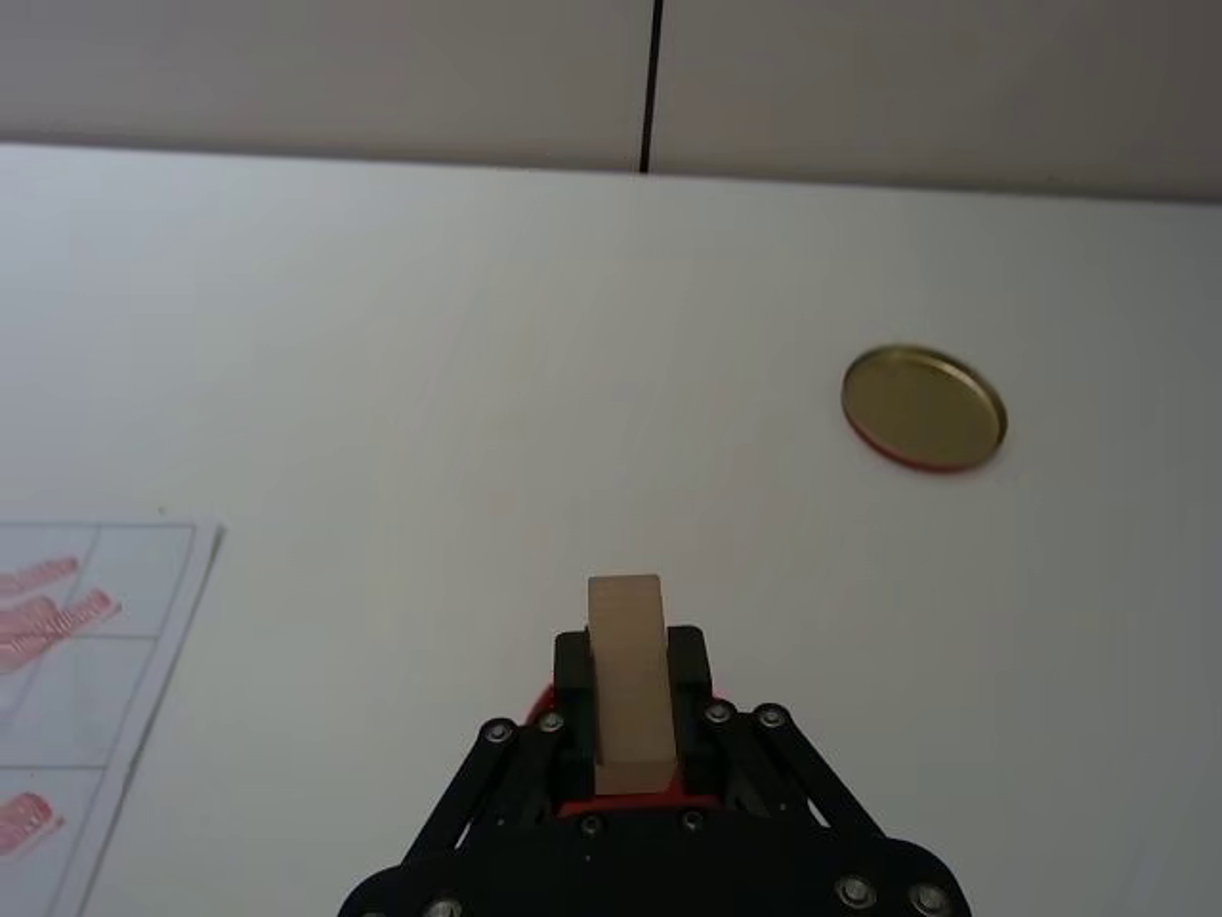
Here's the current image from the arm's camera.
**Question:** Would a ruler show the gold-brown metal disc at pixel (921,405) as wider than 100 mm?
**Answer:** no

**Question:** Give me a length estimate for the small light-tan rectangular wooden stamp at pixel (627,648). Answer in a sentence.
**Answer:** A ruler laid along the small light-tan rectangular wooden stamp at pixel (627,648) would read about 46 mm.

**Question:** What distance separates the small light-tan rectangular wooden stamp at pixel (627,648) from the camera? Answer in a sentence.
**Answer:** The small light-tan rectangular wooden stamp at pixel (627,648) appears at a camera distance of 163 mm.

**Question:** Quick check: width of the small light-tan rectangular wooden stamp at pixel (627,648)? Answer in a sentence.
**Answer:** To fit around the small light-tan rectangular wooden stamp at pixel (627,648), the fingers should spread 15 mm.

